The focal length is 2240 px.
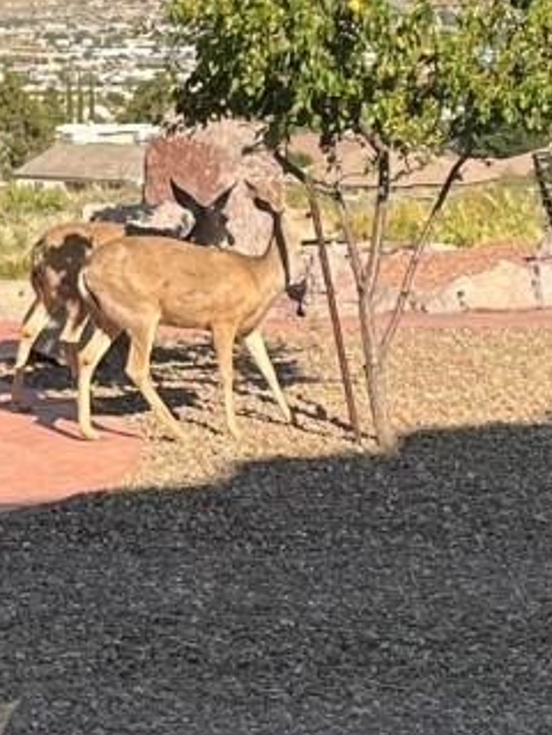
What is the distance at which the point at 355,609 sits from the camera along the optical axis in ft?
25.1

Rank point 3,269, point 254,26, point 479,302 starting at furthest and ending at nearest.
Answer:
point 3,269, point 479,302, point 254,26

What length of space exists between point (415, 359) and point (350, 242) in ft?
9.58

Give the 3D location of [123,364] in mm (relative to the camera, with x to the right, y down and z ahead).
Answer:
(-993, -23, 14525)

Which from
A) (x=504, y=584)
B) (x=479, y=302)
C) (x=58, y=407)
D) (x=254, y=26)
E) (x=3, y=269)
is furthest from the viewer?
(x=3, y=269)

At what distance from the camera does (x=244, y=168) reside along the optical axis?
764 inches

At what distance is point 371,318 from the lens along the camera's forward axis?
12211 mm

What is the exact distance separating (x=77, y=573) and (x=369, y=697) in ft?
7.35

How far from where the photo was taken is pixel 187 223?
742 inches

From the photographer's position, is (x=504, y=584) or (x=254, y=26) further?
(x=254, y=26)

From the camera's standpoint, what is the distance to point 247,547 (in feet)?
29.2

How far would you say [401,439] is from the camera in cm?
1180

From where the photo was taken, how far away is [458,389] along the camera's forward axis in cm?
1380

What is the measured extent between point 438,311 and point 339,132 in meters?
7.65

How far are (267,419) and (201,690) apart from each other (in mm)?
6231

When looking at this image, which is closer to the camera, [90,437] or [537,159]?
[90,437]

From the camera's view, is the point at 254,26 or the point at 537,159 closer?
the point at 254,26

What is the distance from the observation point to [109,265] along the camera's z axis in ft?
37.5

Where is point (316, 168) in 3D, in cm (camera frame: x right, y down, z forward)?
(28, -138, 1567)

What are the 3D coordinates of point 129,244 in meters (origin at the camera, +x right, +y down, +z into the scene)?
(-0.75, -0.63, 11.44)

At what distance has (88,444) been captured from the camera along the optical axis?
11.8 meters

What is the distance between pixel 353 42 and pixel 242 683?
5.32 meters

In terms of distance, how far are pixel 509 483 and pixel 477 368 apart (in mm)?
4322
